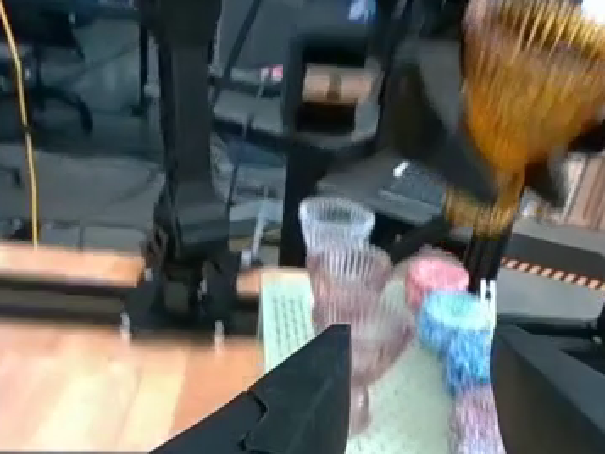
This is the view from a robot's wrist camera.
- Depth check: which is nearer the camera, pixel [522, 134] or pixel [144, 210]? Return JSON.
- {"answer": "pixel [522, 134]"}
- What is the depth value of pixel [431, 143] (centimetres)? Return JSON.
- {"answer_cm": 25.1}
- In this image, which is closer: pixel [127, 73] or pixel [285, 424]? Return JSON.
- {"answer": "pixel [285, 424]"}
